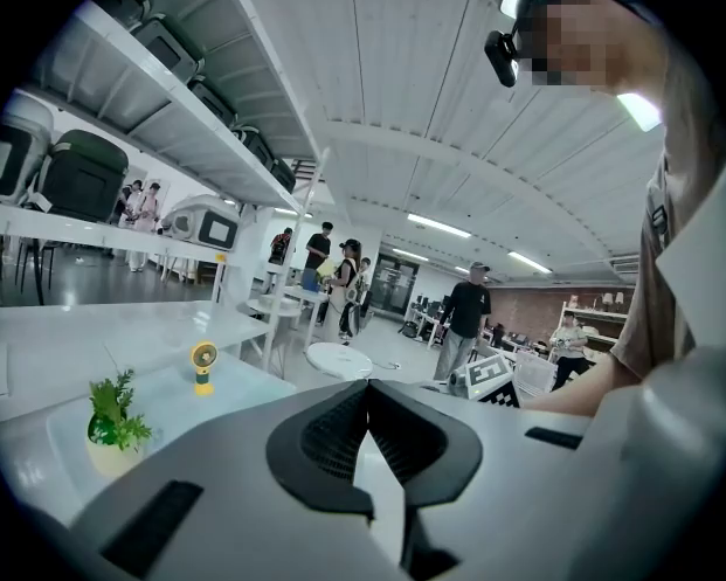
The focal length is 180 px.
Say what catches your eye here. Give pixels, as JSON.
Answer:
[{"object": "white ceiling", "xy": [377, 96]}]

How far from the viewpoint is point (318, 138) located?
187.6 cm

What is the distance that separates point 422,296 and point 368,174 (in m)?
3.312

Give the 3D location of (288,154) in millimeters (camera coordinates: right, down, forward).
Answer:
(-590, -1065, 1119)

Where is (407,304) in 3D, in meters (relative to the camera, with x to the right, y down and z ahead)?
(1.219, 0.387, 4.727)

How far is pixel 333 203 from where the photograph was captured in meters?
3.907

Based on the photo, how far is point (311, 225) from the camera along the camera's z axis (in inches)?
189.12

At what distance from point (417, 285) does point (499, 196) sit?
2.968 m

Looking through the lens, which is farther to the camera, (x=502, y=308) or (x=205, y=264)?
(x=502, y=308)

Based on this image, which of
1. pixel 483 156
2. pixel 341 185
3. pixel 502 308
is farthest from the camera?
pixel 502 308

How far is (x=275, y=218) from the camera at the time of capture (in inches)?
184.89

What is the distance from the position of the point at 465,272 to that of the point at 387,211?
2763 mm

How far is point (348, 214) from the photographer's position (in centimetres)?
452.0

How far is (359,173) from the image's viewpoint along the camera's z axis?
279.2cm

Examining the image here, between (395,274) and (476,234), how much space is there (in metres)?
2.259

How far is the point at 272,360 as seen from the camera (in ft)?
5.782

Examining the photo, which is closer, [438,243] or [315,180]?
[315,180]

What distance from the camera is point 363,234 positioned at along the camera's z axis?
4680mm
